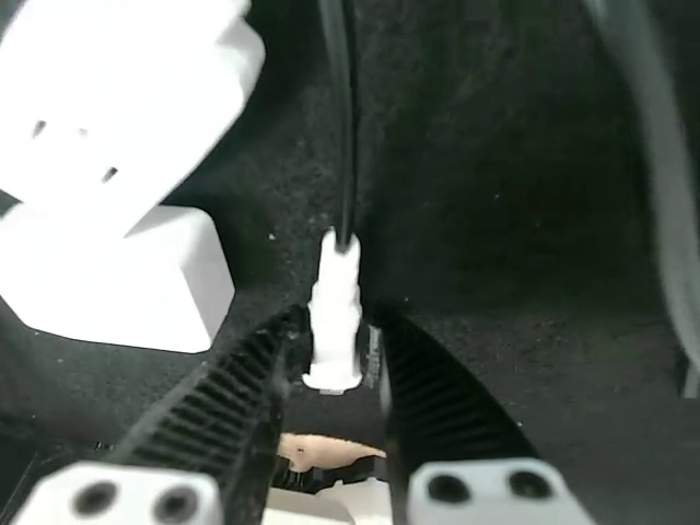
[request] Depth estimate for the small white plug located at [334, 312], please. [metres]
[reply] 0.117 m
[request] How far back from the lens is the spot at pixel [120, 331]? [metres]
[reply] 0.113 m
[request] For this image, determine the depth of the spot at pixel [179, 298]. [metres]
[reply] 0.102 m
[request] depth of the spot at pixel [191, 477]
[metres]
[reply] 0.078 m
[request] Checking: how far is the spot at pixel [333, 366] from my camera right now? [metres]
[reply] 0.125 m
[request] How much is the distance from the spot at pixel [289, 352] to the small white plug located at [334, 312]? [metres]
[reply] 0.014 m
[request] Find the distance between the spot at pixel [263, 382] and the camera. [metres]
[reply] 0.101 m
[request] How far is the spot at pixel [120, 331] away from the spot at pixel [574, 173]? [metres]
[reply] 0.102 m
